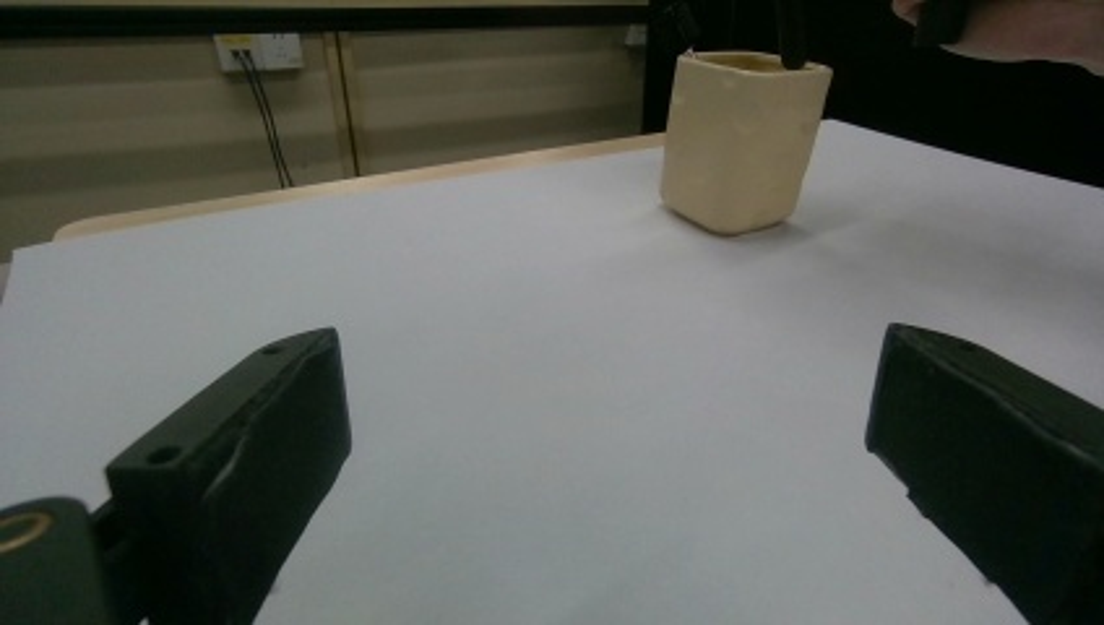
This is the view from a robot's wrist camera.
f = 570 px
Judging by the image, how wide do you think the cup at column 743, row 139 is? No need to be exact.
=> Roughly 10 centimetres
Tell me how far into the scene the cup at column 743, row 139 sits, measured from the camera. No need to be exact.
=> Roughly 35 centimetres
